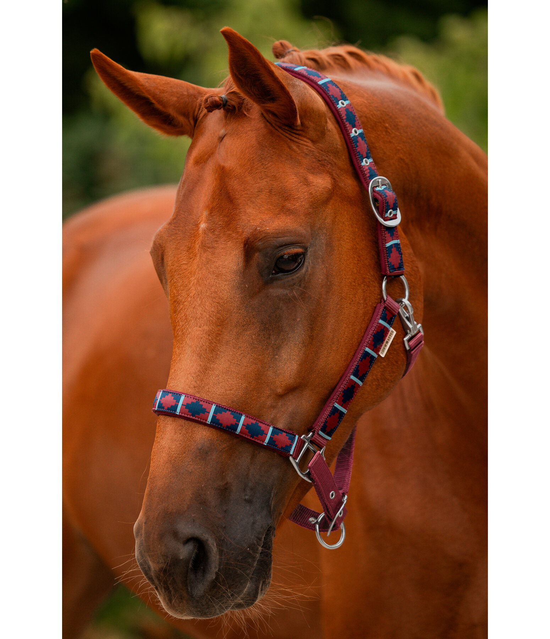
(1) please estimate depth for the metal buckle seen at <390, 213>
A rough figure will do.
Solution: 38 inches
